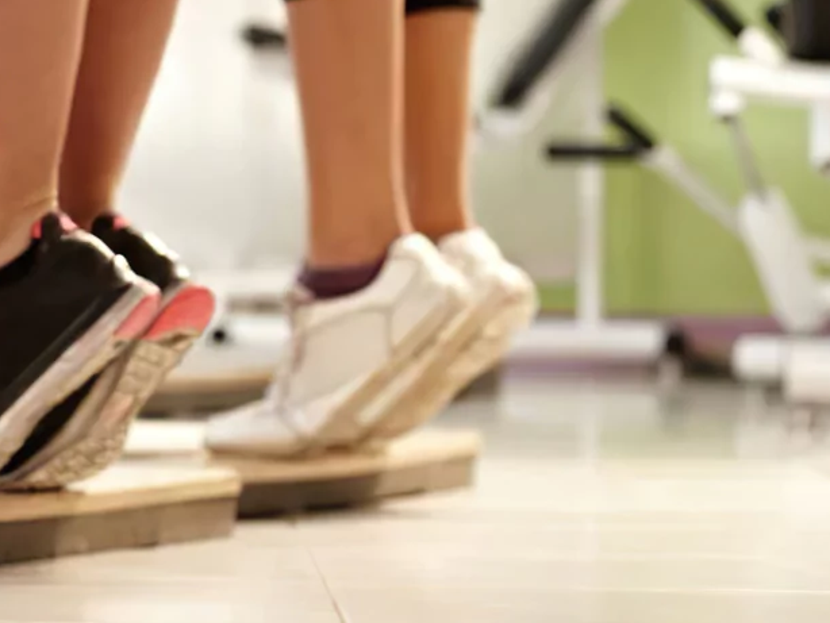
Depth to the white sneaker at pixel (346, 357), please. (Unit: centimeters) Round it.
About 230 centimeters.
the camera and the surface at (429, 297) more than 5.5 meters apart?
Nope
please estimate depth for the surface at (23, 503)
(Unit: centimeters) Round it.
Looks like 194 centimeters.
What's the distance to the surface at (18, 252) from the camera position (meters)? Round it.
Somewhere near 1.91 meters.
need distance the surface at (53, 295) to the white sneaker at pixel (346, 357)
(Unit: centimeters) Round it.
About 48 centimeters.
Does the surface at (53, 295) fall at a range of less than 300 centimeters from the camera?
Yep
